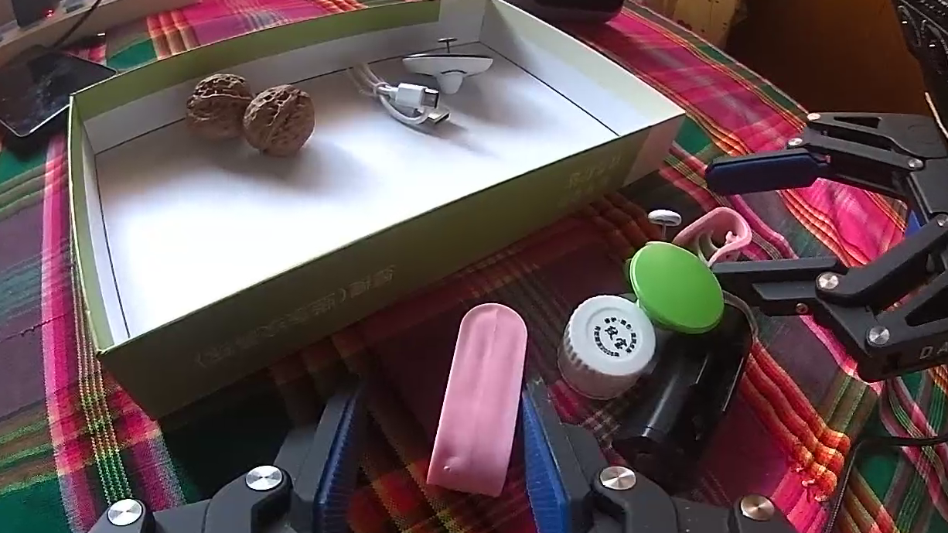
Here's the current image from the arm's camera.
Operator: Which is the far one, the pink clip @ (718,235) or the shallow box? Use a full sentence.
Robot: Comparing the pink clip @ (718,235) with the shallow box, the object at greater depth is the pink clip.
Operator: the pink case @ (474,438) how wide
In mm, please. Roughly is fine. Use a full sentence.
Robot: The true width of the pink case @ (474,438) is 18 mm.
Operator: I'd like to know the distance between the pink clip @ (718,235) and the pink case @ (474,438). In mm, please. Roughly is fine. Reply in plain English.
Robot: Straight-line distance, the pink clip @ (718,235) to the pink case @ (474,438): 141 mm.
